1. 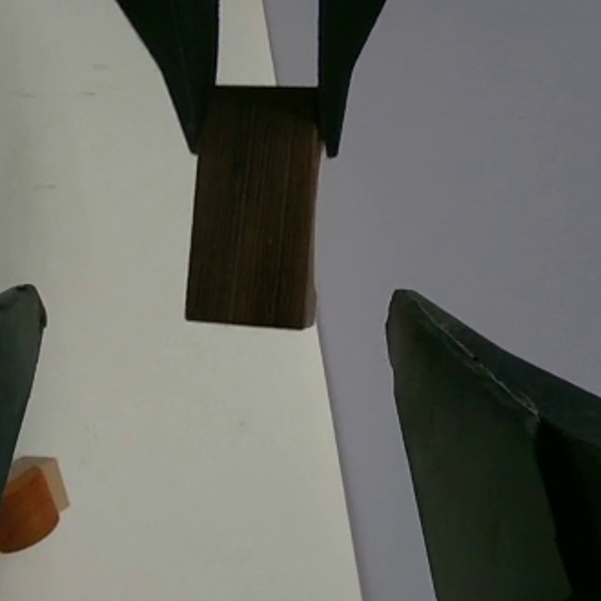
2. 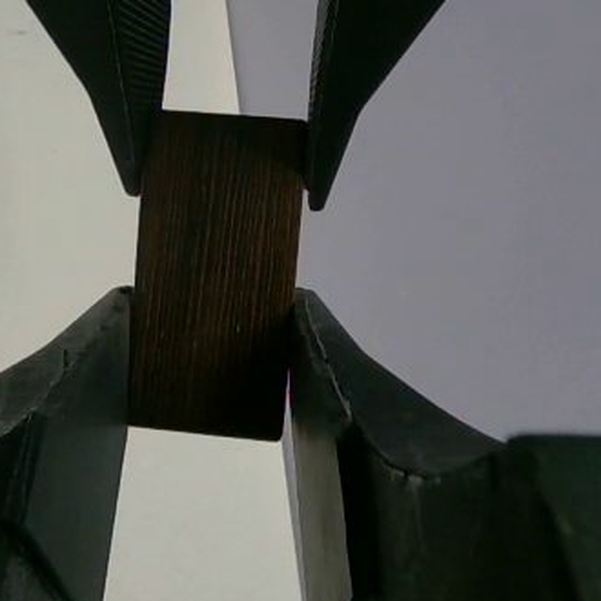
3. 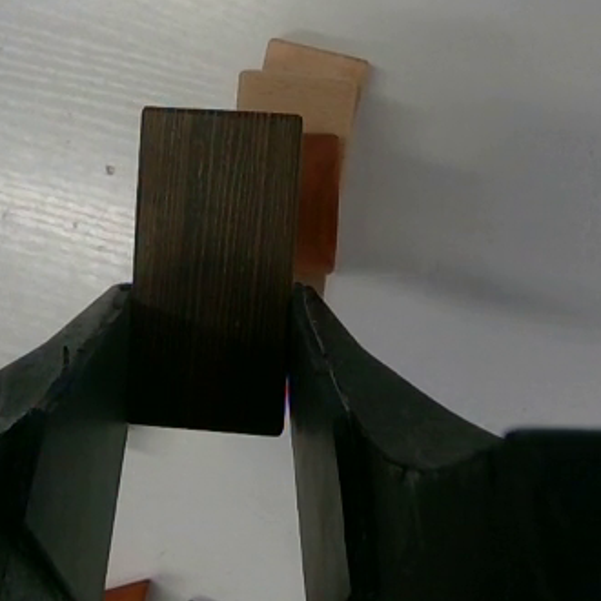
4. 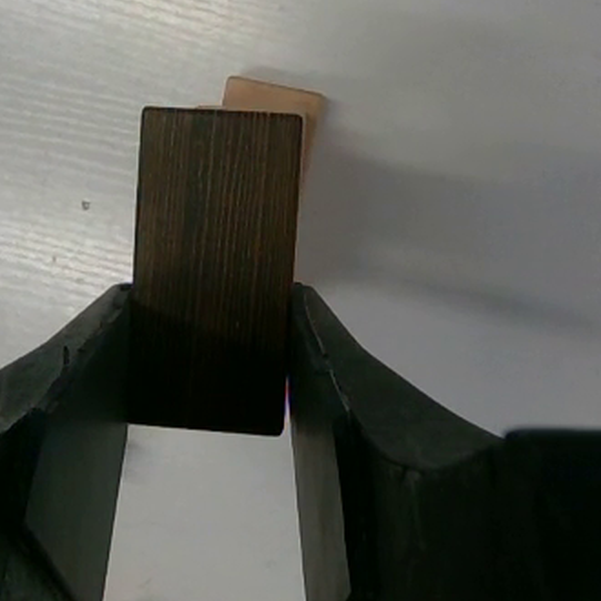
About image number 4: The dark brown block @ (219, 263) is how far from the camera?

Roughly 132 millimeters from the viewpoint.

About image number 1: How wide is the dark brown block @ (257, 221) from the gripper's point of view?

The dark brown block @ (257, 221): about 30 millimeters.

